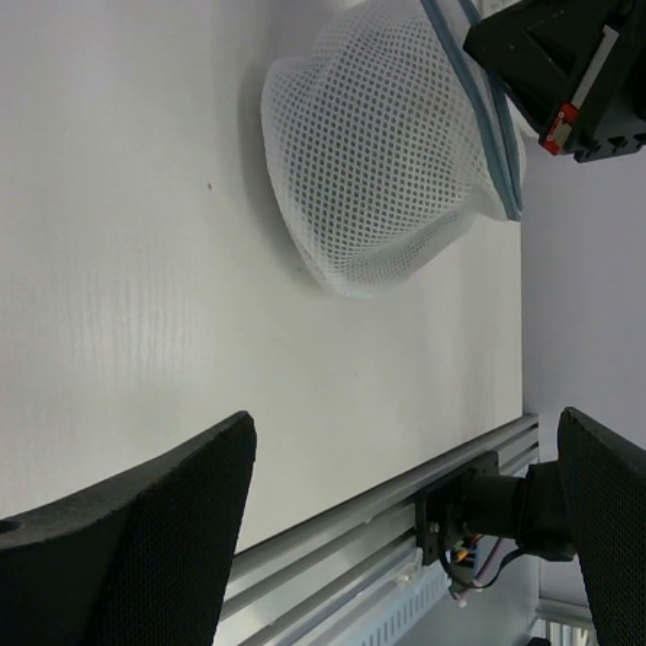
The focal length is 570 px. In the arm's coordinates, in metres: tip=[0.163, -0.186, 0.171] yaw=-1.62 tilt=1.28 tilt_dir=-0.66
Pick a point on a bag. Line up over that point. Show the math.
Bag: pixel (394, 145)
Going straight down, the gripper lands at: (38, 403)
Offset right in the image ≈ 0.119 m
Offset up in the image ≈ 0.127 m
Image right, in the arm's axes = (cos(yaw), sin(yaw)) = (cos(-1.62), sin(-1.62)) = (-0.049, -0.999)
Image up, in the arm's axes = (-sin(yaw), cos(yaw)) = (0.999, -0.049)
Move = offset right · image right + offset up · image up = 0.119 · (-0.049, -0.999) + 0.127 · (0.999, -0.049) = (0.121, -0.125) m
Goal = tip + move = (0.163, -0.186) + (0.121, -0.125) = (0.284, -0.311) m
Length of the move = √(0.121² + (-0.125)²) = 0.174 m
Lined up already (within 0.02 m)? 0.174 ≥ 0.02, so no
